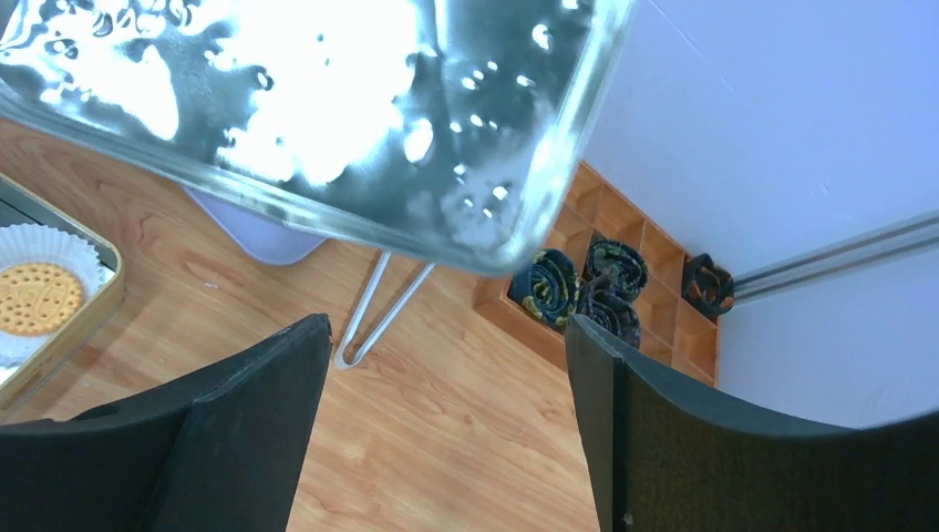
Sideways distance, fingertips to the tray at pixel column 24, row 210?
(A) right by 28.0 centimetres
(B) left by 28.0 centimetres
B
Is the cookie positioned less than 13 centimetres from the arm's fingertips?
(A) Yes
(B) No
B
What's the z-distance of the tray at pixel column 24, row 210 from the camera?
(A) 30.6 centimetres
(B) 14.8 centimetres
A
